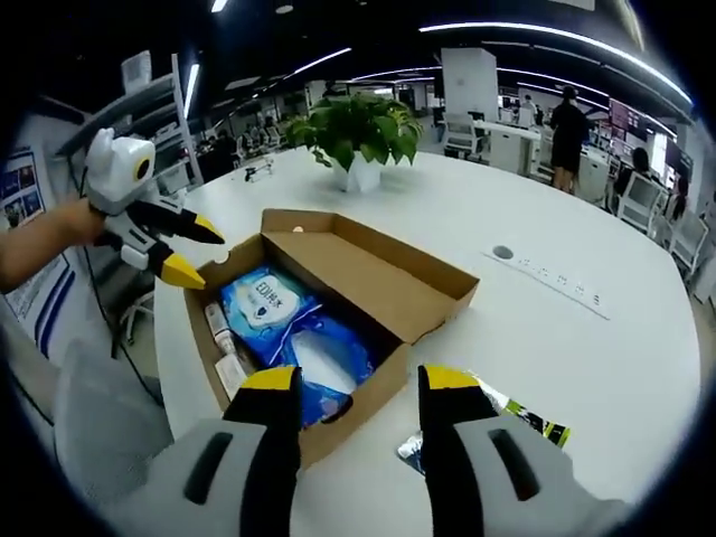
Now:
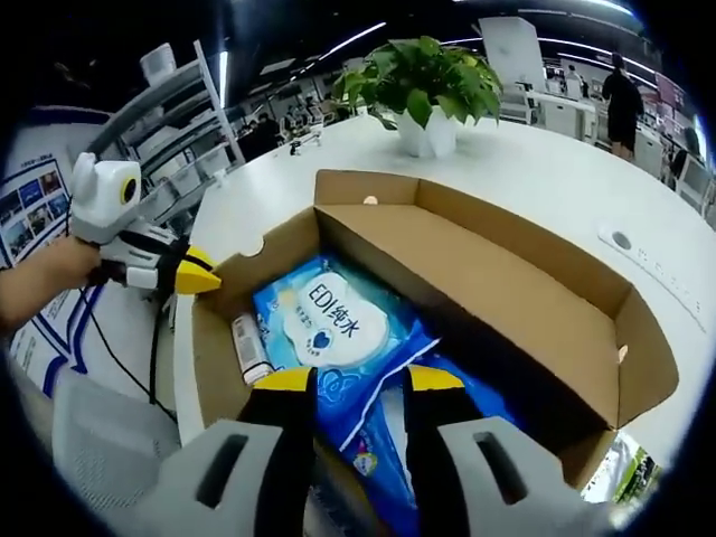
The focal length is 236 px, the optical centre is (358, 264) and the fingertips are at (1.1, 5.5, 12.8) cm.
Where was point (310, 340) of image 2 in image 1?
[255, 312]
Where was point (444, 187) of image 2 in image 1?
[351, 220]
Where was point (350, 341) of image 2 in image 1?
[277, 310]
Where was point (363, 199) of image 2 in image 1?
[293, 228]
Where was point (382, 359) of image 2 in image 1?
[292, 316]
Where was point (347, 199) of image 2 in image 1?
[283, 228]
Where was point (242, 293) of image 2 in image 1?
[213, 288]
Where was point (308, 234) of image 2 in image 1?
[256, 251]
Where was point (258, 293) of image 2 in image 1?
[224, 288]
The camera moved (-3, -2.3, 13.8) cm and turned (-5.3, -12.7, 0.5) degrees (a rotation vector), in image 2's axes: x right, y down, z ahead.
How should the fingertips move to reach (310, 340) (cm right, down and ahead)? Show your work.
In image 1: (255, 312)
Lens distortion: small
Without the rotation = (255, 312) rotated by (5.3, 12.7, -0.5) degrees = (314, 288)
Disparity in y = 288 − 340 = -52 px
Pixels from centre = 288 − 264 = 24 px
Depth = (focal length × move down − pixels from centre × move ahead) / disparity = (236 × (-2.3) − 24 × 13.8) / (-52) = (-542.8 − 331.2) / (-52) = -874 / (-52) = 16.8 cm
Right of the camera ≈ -3.6 cm
Down from the camera ≈ 5.7 cm
From the fingertips = (right, down, depth) − fingertips = (-3.6, 5.7, 16.8) − (1.1, 5.5, 12.8) = (-4.7, 0.2, 4.0) cm
Between the fingers? no
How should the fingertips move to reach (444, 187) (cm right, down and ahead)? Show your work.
In image 1: (351, 220)
Lens distortion: too large to triangulate
Estimated depth ≈ 26.9 cm
Right of the camera ≈ 10.7 cm
Down from the camera ≈ -9.6 cm
From the fingertips = (right, down, depth) − fingertips = (10.7, -9.6, 26.9) − (1.1, 5.5, 12.8) = (9.6, -15.1, 14.1) cm
Between the fingers? no
